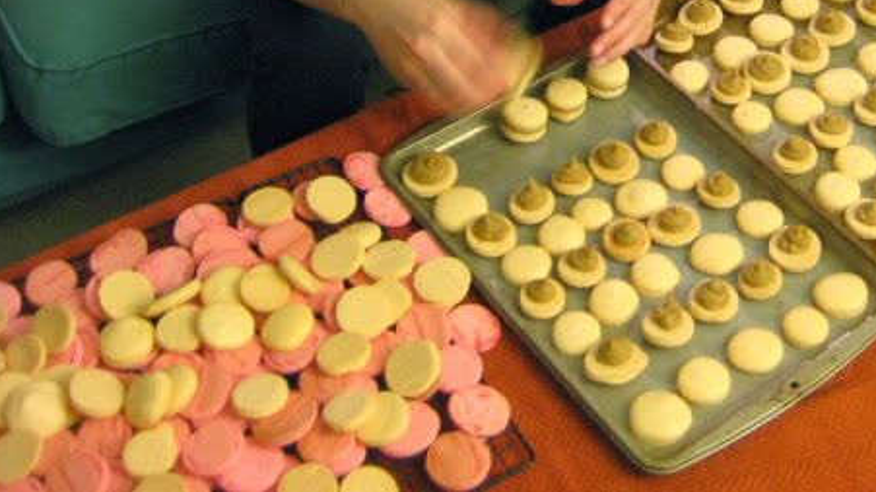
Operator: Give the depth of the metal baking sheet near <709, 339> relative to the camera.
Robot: ~93.0 centimetres
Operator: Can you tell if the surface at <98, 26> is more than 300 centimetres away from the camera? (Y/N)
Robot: N
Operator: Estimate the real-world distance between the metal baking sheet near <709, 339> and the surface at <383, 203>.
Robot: ~24.3 centimetres
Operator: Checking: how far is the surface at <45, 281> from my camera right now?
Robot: ~91.0 centimetres
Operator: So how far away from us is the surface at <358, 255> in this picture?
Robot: ~93.0 centimetres
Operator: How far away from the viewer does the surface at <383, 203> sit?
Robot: ~97.3 centimetres
